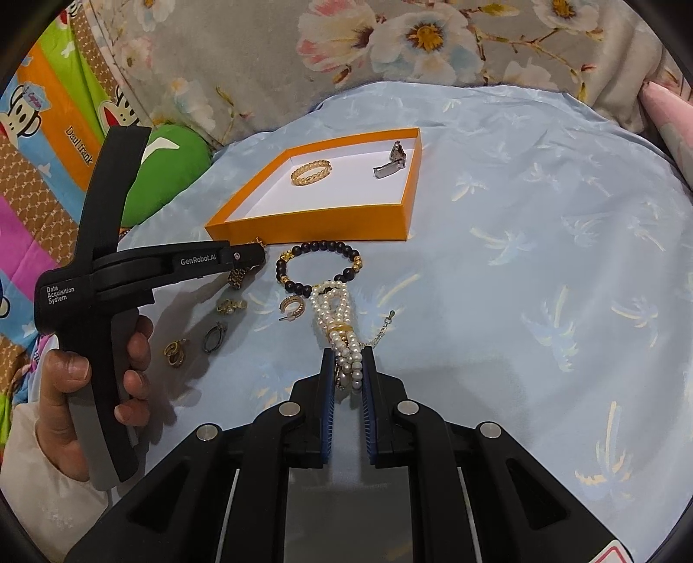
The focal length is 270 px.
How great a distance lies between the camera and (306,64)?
0.411 m

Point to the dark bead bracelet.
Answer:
(320, 266)

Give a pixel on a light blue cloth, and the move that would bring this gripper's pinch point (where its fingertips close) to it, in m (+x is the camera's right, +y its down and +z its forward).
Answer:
(541, 208), offset (0.166, -0.109, 0.051)

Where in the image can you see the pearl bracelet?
(336, 312)

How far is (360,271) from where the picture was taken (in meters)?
0.188

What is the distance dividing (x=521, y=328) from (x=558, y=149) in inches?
11.37

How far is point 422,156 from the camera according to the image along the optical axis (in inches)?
11.63

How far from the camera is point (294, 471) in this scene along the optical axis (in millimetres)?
107

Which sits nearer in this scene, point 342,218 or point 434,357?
point 434,357

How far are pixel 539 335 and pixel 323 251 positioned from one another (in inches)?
6.57

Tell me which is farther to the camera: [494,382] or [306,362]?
[306,362]

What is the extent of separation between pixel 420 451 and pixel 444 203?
211mm

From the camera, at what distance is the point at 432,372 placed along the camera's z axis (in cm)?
12.5

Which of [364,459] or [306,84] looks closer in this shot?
[364,459]

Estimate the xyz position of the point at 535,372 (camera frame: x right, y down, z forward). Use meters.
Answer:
(0.093, 0.041, 0.106)

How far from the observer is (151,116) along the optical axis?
1.709 feet

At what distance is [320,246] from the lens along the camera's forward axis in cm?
21.5

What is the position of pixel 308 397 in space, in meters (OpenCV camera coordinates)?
(-0.013, 0.036, 0.085)

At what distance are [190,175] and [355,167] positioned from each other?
490 millimetres

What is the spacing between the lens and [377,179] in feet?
0.919
